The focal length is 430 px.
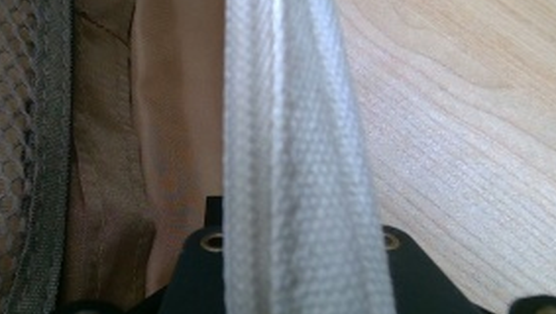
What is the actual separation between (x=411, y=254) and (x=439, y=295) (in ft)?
0.039

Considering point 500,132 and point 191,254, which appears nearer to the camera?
point 191,254

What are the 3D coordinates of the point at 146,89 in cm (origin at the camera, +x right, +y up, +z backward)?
(-5.1, 2.6, -16.1)

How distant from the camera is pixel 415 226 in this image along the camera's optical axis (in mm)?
148

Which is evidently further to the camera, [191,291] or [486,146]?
[486,146]

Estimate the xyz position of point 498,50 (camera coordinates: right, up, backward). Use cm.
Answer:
(8.0, 4.0, -16.3)

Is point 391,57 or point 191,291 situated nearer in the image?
point 191,291

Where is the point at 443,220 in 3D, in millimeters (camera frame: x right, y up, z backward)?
(54, -21, -149)

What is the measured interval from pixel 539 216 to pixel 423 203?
0.121ft

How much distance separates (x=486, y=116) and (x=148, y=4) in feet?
0.447

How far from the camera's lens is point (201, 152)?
6.02 inches

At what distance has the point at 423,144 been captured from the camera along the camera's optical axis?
0.155 m

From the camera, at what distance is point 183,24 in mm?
168

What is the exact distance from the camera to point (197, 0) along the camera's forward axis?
170 mm

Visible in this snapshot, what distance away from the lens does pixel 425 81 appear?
160 mm

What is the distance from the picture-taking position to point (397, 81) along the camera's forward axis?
0.160m

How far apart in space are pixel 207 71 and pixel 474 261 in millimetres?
114

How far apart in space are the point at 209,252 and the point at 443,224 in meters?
0.097

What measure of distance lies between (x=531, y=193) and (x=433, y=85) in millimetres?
48

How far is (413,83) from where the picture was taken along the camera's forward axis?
160 millimetres

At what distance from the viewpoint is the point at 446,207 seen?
15.0 cm
